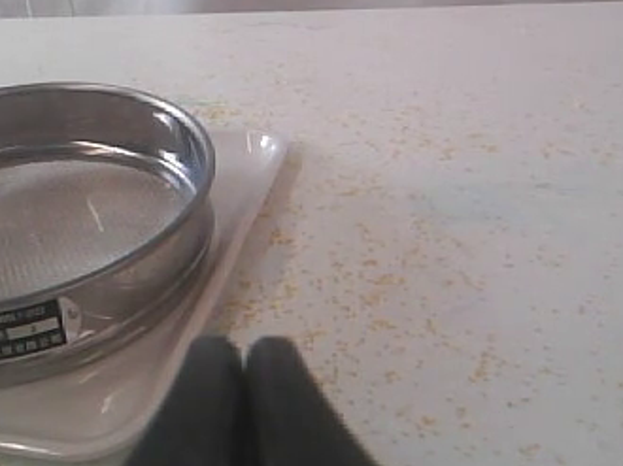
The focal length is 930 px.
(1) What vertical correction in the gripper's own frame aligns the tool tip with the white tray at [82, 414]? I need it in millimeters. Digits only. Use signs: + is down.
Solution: 153
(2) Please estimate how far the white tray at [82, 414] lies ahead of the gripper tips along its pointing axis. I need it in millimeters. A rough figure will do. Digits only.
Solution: 218
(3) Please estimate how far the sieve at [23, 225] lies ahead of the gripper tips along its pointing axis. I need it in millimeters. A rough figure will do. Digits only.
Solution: 358
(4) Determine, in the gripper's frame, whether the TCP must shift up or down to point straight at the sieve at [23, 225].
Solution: down
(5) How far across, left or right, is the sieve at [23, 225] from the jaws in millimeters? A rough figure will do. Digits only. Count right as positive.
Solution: -106
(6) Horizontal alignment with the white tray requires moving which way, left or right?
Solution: left
